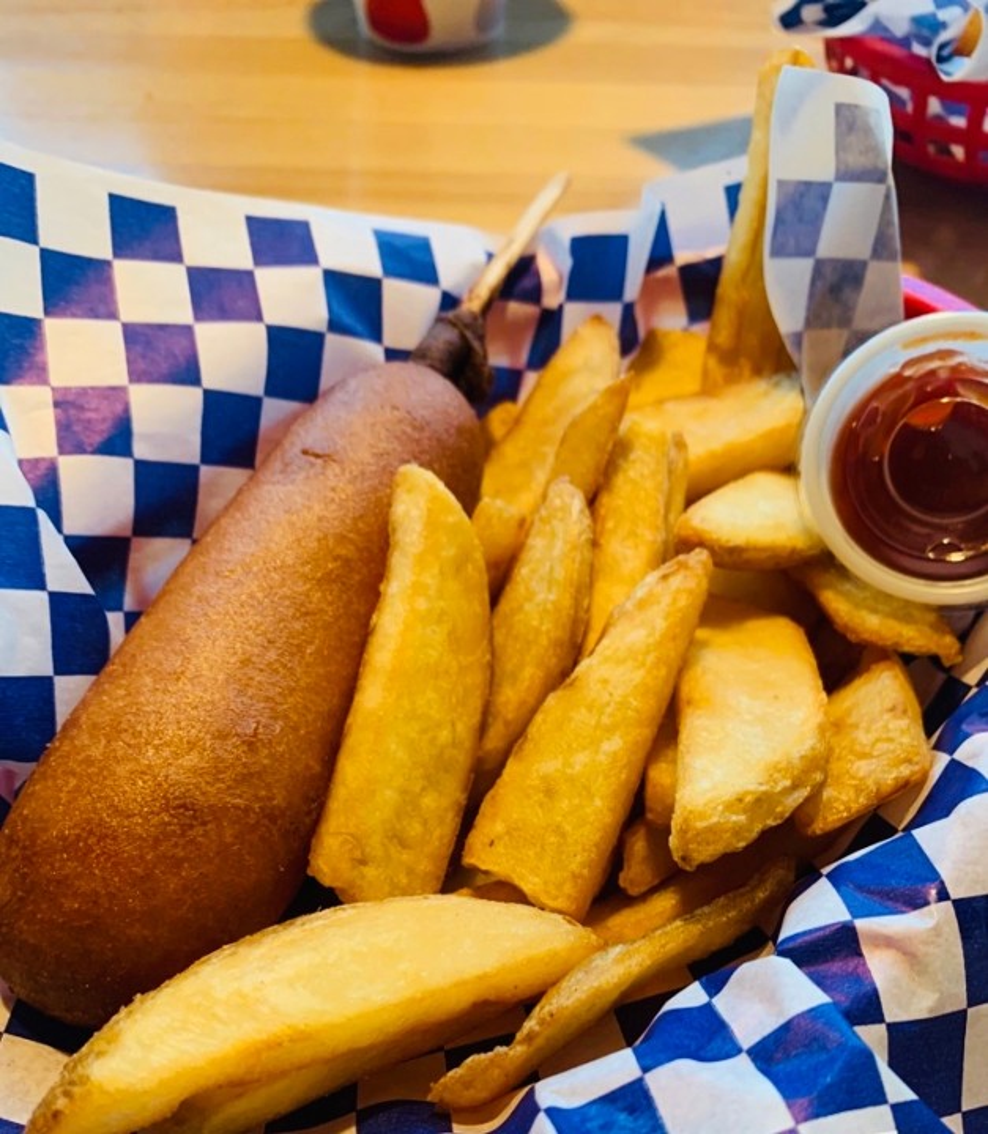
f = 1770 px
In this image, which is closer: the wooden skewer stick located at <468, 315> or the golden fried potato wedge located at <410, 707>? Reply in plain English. The golden fried potato wedge is closer to the camera.
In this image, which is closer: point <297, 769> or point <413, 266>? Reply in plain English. Point <297, 769> is closer to the camera.
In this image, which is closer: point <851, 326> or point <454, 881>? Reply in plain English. Point <454, 881> is closer to the camera.
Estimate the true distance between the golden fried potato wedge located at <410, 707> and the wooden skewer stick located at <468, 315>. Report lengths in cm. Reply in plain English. I'd say 12.4 cm.
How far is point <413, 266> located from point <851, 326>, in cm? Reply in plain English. Somewhere around 10.2 cm.
